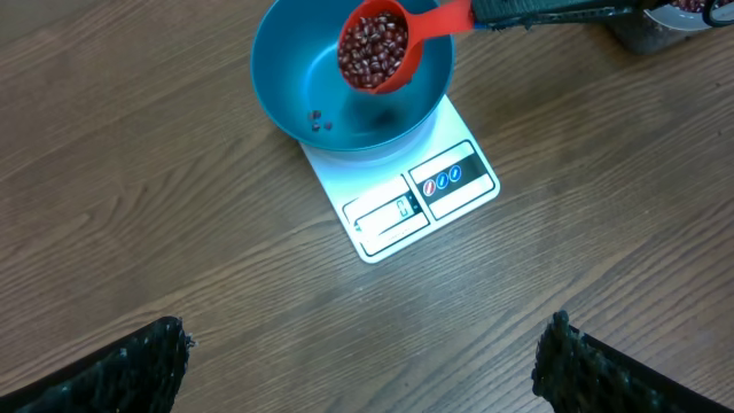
> Looking at the image, how far left or right of the fingertips is the blue bowl at column 288, row 69, in cm? Count left as positive.
7
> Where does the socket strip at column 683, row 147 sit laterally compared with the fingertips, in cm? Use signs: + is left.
No socket strip in view.
> How far forward until the jaws are level with the white kitchen scale at column 334, row 177, in cm?
27
